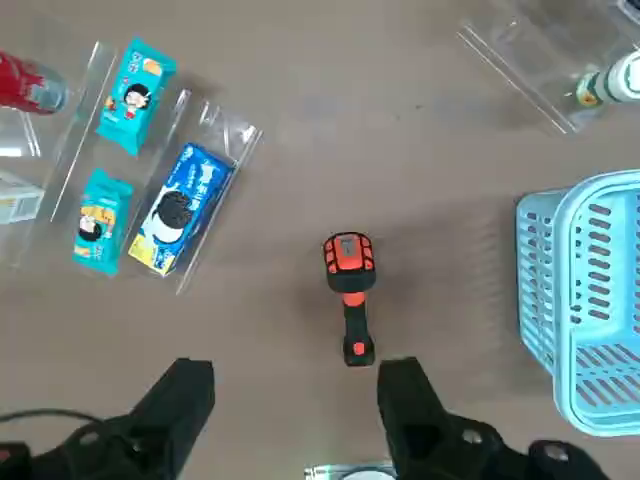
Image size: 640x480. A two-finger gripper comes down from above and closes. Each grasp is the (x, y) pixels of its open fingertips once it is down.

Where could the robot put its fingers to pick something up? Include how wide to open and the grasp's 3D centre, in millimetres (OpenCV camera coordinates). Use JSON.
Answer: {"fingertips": [[108, 83], [173, 118]], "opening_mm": 88, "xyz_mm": [-226, -178, 478]}

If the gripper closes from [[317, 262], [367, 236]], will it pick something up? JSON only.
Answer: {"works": false, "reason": "slips"}

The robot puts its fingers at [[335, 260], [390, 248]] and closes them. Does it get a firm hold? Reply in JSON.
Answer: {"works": false, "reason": "finger_hits_object"}

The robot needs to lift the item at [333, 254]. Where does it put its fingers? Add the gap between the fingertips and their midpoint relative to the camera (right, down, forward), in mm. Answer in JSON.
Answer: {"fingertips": [[319, 265], [380, 260]], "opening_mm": 87, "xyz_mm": [39, 27, 556]}

